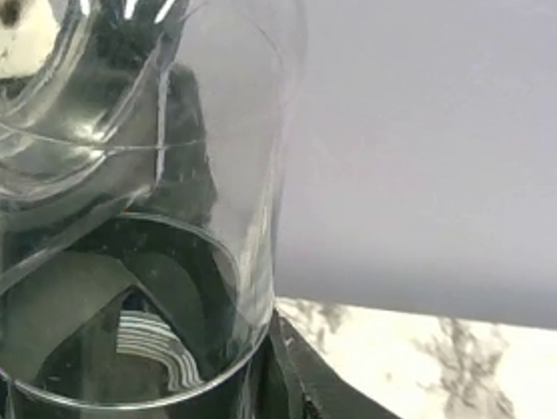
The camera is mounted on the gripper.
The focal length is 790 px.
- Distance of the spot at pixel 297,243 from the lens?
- The camera is 78.8 cm from the spot at pixel 297,243.
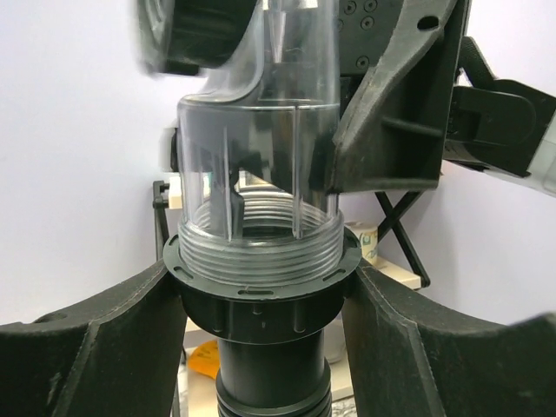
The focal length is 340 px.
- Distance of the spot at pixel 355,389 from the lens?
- The camera is 11.4 cm from the spot at pixel 355,389.
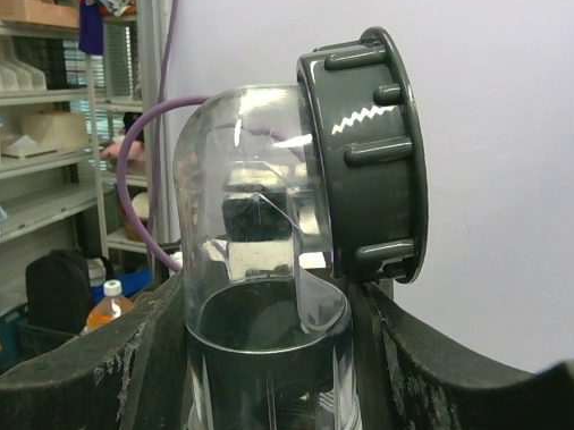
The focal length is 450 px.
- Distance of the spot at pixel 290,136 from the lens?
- The camera is 10.0 cm from the spot at pixel 290,136.
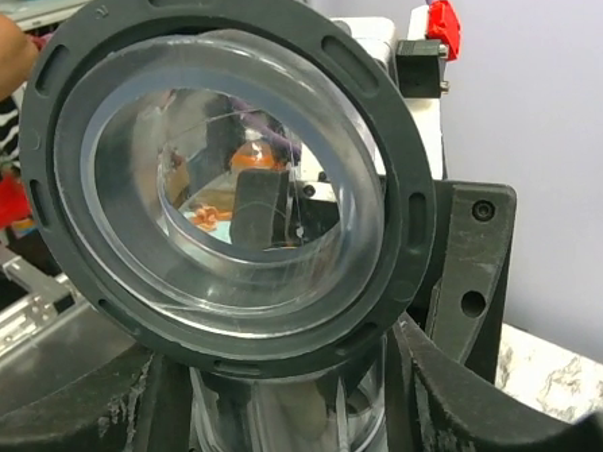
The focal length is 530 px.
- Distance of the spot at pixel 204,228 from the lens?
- The camera is 12.2 cm from the spot at pixel 204,228.
